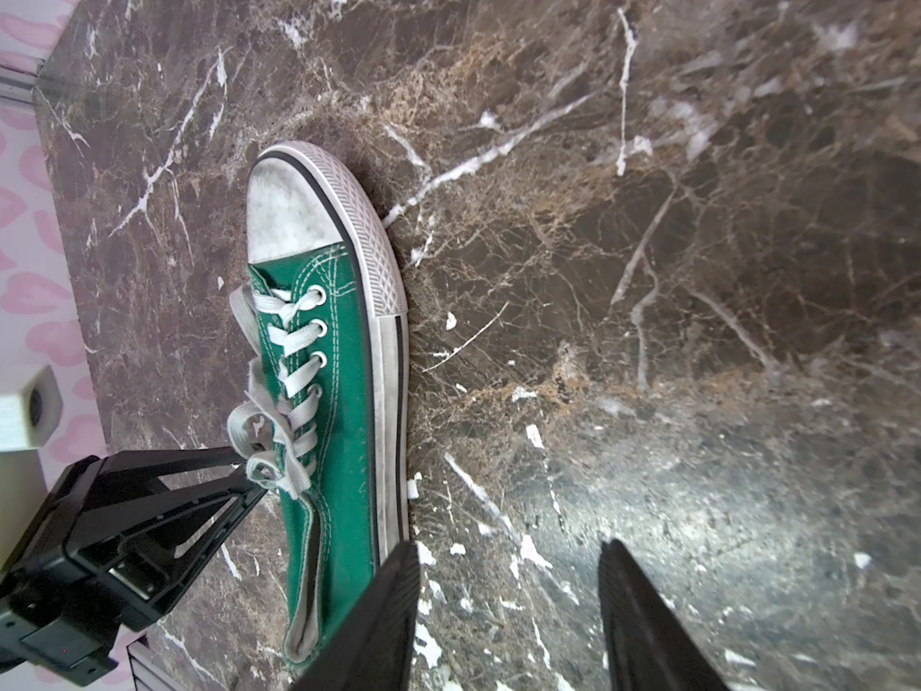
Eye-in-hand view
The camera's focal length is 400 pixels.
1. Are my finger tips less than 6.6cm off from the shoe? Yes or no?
No.
